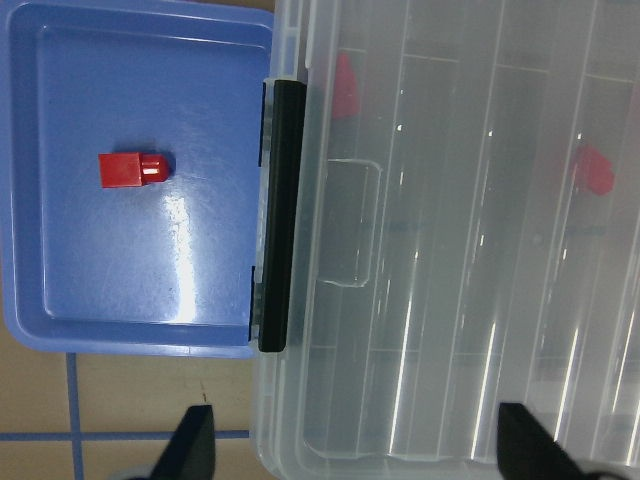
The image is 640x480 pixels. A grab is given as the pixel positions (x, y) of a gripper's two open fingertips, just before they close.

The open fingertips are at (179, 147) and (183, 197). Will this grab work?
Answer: No

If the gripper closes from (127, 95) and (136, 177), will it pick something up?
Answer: No

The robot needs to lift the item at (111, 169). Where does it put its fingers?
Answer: [[137, 142], [141, 195]]

